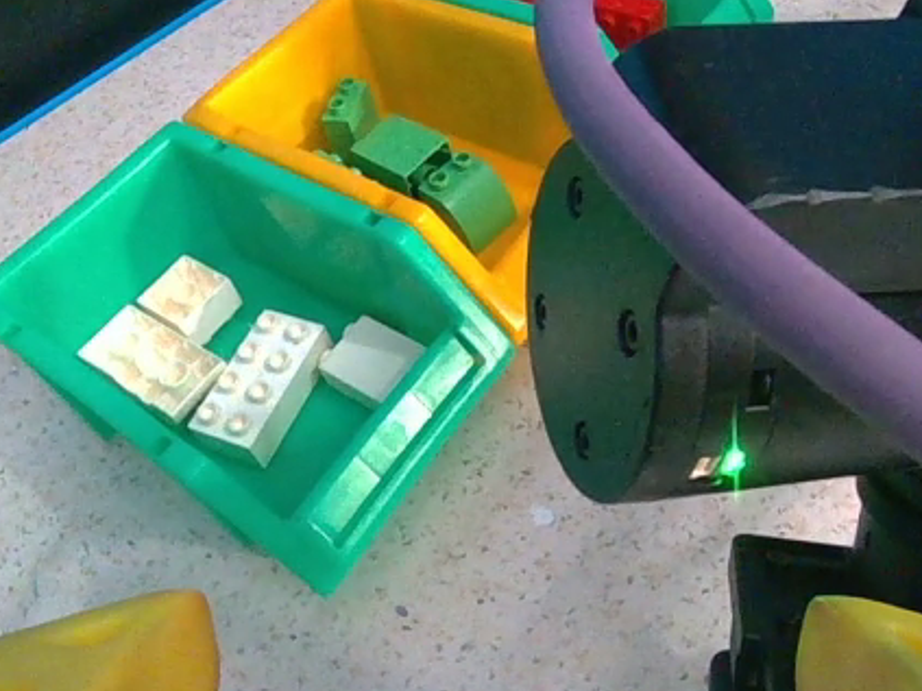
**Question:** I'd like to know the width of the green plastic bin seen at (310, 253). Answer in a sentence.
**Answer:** It measures about 0.120 m.

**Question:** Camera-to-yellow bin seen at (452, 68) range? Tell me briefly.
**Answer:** Depth: 0.418 m.

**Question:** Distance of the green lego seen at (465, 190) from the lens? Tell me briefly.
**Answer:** About 0.394 m.

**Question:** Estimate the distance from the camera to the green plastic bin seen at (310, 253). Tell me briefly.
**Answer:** 0.371 m or so.

